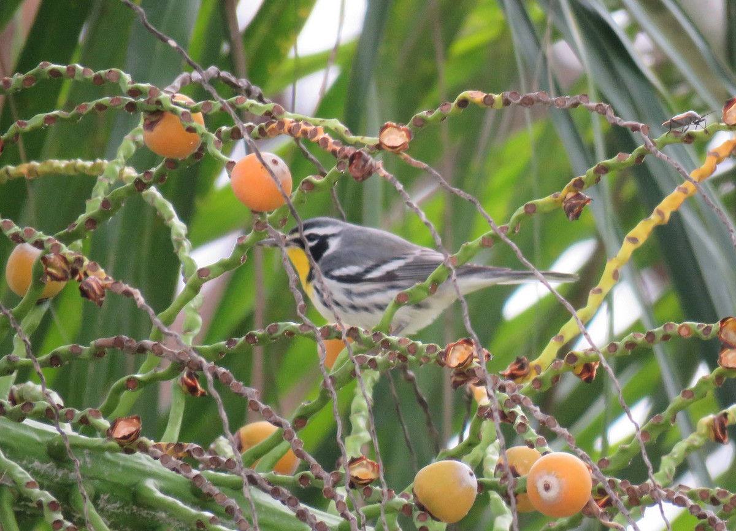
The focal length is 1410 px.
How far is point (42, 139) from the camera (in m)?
0.68
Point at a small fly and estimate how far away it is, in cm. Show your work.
Location: (686, 121)
Opposite edges: (662, 125), (713, 111)
Apparent size = √((713 − 662)² + (125 − 111)²) = 53 px
Real size ≈ 2.0 cm
Distance from the camera = focal length × real size / apparent size = 1410 × 2.0 / 53 = 53.2 cm
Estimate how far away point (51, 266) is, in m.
0.56
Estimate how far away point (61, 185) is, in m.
0.68
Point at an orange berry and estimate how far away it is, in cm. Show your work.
Location: (522, 469)
Opposite edges: (521, 446), (523, 512)
Apparent size = √((523 − 521)² + (512 − 446)²) = 66 px
Real size ≈ 2.7 cm
Distance from the camera = focal length × real size / apparent size = 1410 × 2.7 / 66 = 57.7 cm
